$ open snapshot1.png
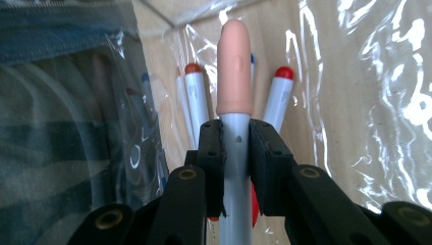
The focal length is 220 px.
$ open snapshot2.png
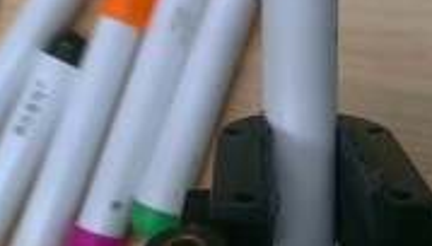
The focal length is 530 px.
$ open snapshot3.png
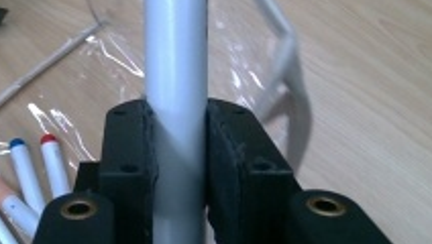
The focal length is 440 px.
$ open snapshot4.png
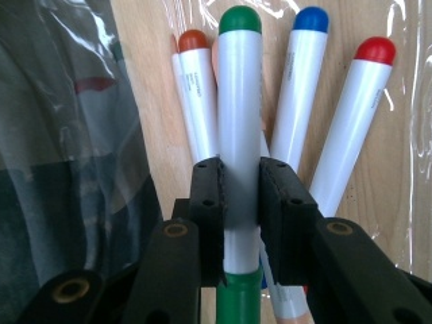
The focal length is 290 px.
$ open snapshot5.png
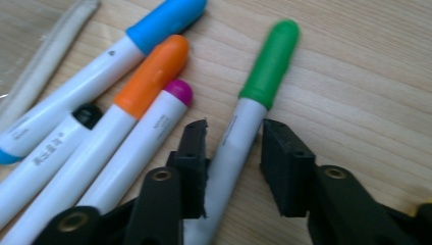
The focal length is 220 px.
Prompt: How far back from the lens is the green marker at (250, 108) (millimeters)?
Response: About 107 mm

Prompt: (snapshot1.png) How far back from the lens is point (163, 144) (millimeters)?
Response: About 211 mm

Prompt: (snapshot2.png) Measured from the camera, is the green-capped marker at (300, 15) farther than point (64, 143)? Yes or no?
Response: No

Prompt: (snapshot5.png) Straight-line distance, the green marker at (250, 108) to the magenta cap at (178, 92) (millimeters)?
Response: About 35 mm

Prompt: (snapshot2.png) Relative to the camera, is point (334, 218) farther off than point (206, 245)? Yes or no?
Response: Yes

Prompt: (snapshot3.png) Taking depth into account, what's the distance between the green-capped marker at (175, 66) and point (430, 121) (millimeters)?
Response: About 345 mm

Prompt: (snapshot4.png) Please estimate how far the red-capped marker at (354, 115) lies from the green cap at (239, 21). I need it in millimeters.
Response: About 61 mm

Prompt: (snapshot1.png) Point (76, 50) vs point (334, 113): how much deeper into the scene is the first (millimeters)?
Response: About 71 mm

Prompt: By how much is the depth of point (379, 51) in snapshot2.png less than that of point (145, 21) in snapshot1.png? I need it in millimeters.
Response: 50 mm

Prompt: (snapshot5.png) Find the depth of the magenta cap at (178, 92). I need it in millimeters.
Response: About 107 mm

